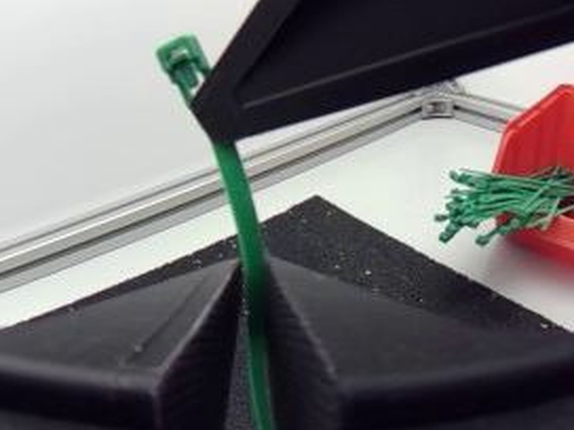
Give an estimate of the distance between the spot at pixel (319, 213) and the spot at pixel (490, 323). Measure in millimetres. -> approx 233 mm
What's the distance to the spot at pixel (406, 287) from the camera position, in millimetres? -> Around 418 mm.
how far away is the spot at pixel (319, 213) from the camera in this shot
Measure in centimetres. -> The camera is 53.3 cm from the spot at pixel (319, 213).
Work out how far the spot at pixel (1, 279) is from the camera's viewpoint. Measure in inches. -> Roughly 17.8 in from the viewpoint.
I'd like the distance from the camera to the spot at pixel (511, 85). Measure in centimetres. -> Roughly 69.6 cm from the viewpoint.
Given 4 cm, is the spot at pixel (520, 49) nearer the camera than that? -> no
